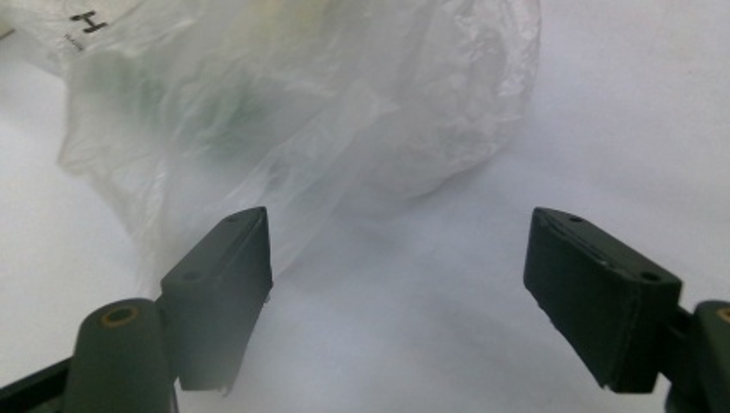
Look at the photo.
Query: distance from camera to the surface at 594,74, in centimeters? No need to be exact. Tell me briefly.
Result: The range from the camera to the surface at 594,74 is 19 centimeters.
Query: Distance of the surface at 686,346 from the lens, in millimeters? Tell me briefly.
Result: Along the camera's viewing axis, the surface at 686,346 is 61 millimeters out.
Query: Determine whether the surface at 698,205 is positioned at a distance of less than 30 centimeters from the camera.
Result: Yes.
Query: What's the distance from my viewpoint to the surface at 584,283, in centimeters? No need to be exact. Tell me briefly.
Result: Along the camera's viewing axis, the surface at 584,283 is 8 centimeters out.
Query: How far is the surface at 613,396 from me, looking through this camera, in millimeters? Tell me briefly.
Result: The range from the camera to the surface at 613,396 is 125 millimeters.
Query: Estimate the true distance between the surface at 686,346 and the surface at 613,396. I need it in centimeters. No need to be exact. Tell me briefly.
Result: Measured in 3D, the distance from the surface at 686,346 to the surface at 613,396 is 8 centimeters.
